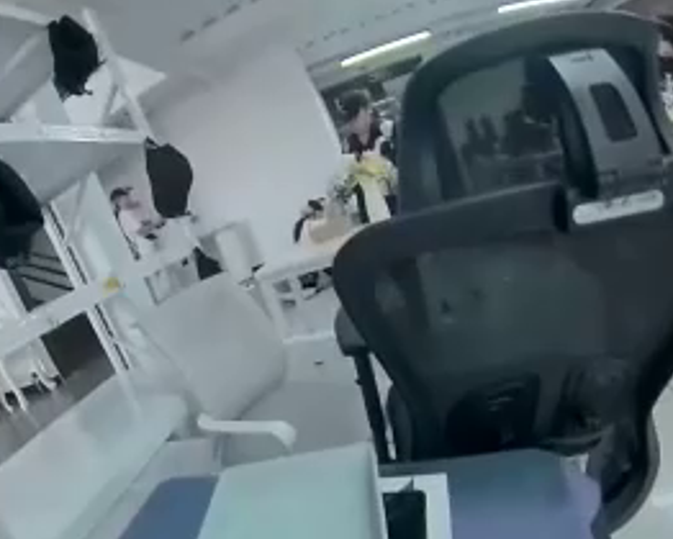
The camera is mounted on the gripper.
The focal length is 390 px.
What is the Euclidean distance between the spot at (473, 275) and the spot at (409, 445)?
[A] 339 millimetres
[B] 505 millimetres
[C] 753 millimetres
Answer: [A]
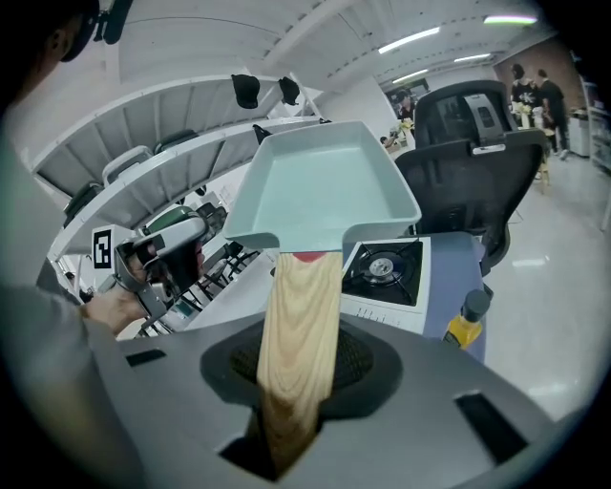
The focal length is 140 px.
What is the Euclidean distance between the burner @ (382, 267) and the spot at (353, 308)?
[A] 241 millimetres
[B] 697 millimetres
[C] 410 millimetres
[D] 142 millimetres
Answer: [D]
